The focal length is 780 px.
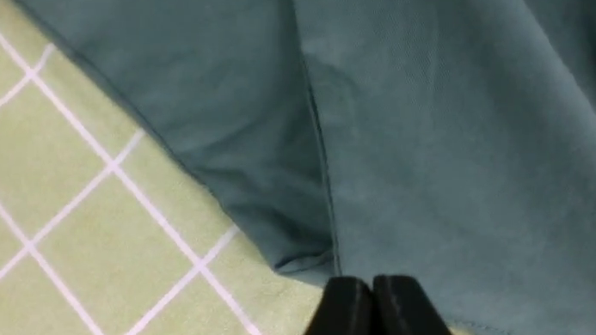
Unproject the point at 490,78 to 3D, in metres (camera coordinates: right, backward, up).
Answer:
(0.060, -0.239, 0.028)

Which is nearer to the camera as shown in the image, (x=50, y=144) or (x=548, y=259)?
(x=548, y=259)

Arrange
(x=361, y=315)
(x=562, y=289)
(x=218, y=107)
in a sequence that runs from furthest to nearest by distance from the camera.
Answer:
(x=218, y=107) → (x=562, y=289) → (x=361, y=315)

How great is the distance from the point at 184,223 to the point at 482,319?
10.4 centimetres

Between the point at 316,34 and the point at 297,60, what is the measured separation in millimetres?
11

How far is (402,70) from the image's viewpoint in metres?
0.254

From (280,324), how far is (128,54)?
0.112 metres

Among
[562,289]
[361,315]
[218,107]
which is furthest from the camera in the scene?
[218,107]

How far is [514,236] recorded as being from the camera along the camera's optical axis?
0.758 ft

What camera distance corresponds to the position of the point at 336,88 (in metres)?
0.255

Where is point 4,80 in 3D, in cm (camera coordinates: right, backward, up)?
(-10.9, -29.7, 3.3)

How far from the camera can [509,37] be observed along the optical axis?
0.778 feet

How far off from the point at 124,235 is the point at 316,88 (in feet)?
0.275

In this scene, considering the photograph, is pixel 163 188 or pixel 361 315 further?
pixel 163 188

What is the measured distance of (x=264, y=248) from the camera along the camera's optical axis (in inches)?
9.96

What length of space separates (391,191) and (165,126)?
87 mm

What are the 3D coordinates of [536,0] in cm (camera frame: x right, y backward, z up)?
(8.0, -25.6, 5.6)

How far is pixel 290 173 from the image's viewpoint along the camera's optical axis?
0.849ft

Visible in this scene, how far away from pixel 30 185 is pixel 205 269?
73 millimetres

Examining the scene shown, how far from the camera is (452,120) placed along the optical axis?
24.3 cm

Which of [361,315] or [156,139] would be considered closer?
[361,315]

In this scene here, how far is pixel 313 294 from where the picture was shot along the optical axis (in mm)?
254

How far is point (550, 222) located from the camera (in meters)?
0.229
